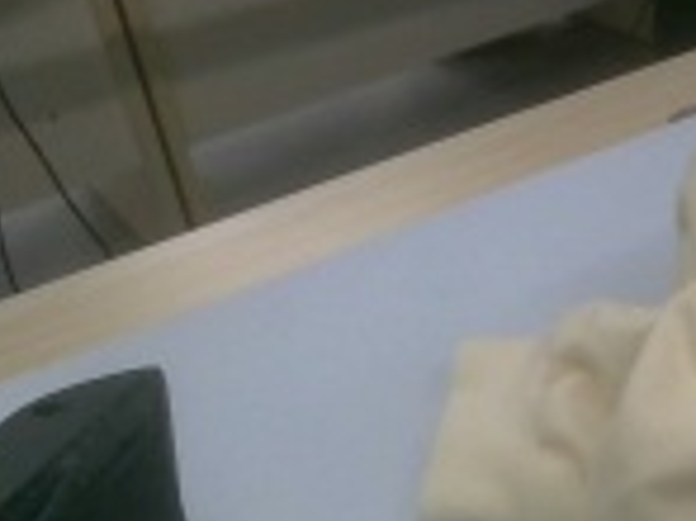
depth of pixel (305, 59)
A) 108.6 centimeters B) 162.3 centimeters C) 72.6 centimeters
B

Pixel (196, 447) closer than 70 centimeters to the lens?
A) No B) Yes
B

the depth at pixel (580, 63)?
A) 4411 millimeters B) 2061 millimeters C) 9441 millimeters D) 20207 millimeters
B

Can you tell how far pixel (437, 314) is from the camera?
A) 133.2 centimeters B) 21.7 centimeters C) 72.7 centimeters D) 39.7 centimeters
D

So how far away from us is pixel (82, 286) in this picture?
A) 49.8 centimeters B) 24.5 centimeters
A

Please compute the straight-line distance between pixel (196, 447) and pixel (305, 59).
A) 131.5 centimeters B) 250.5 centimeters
A

